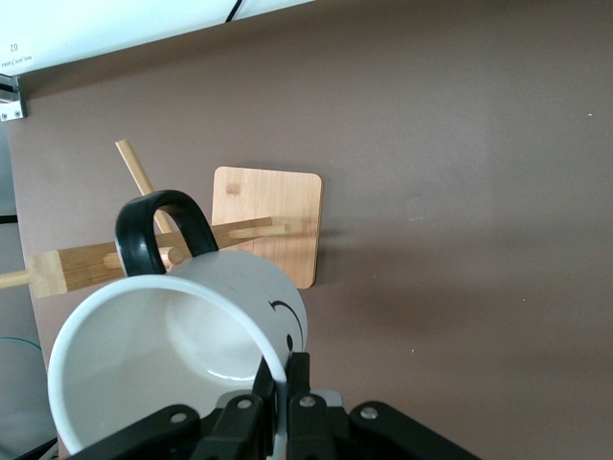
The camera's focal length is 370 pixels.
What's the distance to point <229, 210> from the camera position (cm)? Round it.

about 53 cm

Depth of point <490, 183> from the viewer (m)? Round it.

about 0.45 m

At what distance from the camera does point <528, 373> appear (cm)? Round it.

about 46 cm

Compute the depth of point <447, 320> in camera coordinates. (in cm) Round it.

about 48 cm

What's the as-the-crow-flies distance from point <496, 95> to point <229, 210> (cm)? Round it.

about 37 cm

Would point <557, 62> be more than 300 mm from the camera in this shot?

yes

